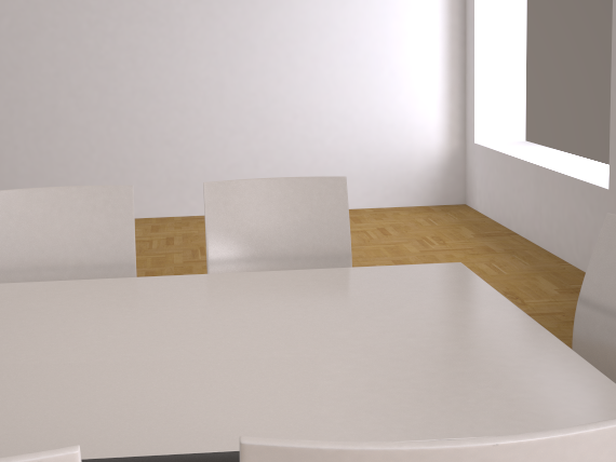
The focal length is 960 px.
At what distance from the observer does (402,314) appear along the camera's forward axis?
7.68 ft

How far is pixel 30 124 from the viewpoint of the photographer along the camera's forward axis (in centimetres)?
725

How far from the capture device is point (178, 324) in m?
2.28

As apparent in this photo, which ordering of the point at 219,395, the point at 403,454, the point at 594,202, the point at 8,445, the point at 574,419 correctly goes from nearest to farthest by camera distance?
the point at 403,454, the point at 8,445, the point at 574,419, the point at 219,395, the point at 594,202

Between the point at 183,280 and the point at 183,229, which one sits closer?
the point at 183,280

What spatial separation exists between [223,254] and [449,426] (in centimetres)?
154

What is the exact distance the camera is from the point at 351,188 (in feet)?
25.2

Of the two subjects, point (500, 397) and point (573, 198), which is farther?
point (573, 198)

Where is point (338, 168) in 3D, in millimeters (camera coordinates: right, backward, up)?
(242, -7652, 496)

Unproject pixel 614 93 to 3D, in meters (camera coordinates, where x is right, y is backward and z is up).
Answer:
(1.59, -5.12, 0.72)

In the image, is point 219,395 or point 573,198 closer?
point 219,395

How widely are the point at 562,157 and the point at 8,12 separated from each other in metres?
4.17

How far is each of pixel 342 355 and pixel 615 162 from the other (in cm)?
353

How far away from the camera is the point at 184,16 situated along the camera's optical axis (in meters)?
7.25

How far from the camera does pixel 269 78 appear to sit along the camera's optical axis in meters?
7.43

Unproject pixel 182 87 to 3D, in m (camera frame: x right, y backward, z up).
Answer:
(-0.98, -7.36, 1.11)

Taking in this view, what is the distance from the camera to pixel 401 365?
6.54 ft

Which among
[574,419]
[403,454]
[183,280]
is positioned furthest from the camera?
[183,280]

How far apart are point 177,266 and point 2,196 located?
290cm

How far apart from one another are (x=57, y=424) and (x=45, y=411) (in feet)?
0.23

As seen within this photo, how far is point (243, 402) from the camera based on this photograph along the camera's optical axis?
70.9 inches

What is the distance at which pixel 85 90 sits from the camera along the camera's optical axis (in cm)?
726

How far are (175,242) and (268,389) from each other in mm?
4822
